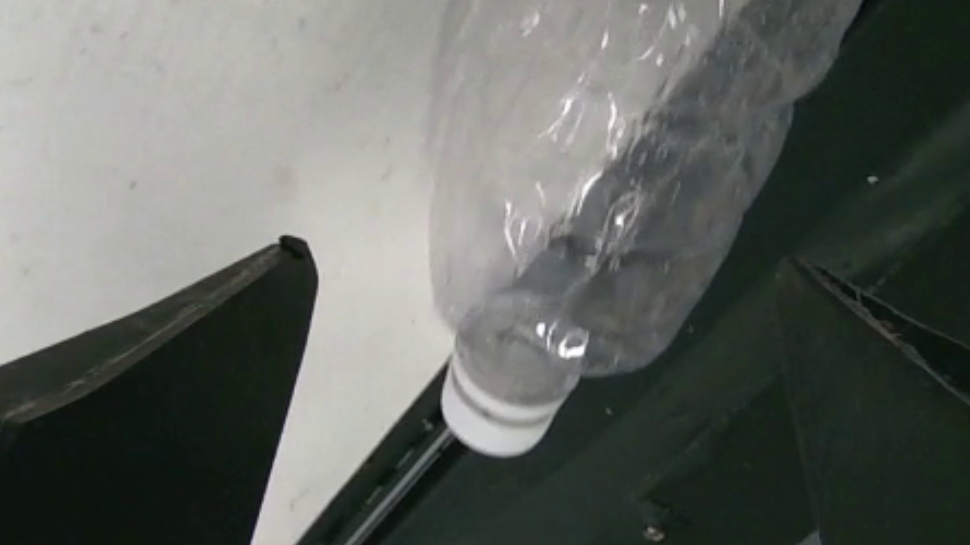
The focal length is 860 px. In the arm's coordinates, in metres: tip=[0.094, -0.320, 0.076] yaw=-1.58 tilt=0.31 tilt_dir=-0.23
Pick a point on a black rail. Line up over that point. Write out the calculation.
Black rail: pixel (966, 77)
Where the gripper would land: (534, 131)
Offset right in the image ≈ 0.103 m
Offset up in the image ≈ 0.004 m
Image right, in the arm's axes = (cos(yaw), sin(yaw)) = (cos(-1.58), sin(-1.58)) = (-0.009, -1.000)
Image up, in the arm's axes = (-sin(yaw), cos(yaw)) = (1.000, -0.009)
Move = offset right * image right + offset up * image up = 0.103 * (-0.009, -1.000) + 0.004 * (1.000, -0.009) = (0.003, -0.103) m
Target = tip + move = (0.094, -0.320) + (0.003, -0.103) = (0.097, -0.423) m
Length of the move = sqrt(0.003^2 + (-0.103)^2) = 0.103 m
Already lined up (within 0.02 m)? 0.103 >= 0.02, so no
